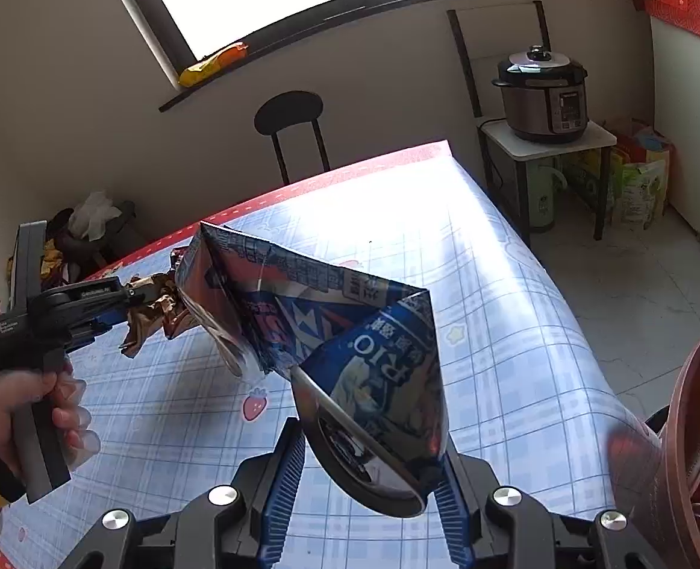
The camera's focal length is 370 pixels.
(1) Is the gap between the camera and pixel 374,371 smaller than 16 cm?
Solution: Yes
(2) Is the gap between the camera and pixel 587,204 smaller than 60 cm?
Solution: No
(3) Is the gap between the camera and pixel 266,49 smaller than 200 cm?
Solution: Yes
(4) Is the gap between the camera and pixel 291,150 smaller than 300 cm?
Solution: Yes
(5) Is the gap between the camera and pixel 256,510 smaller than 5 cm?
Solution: No
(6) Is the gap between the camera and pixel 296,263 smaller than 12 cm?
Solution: Yes
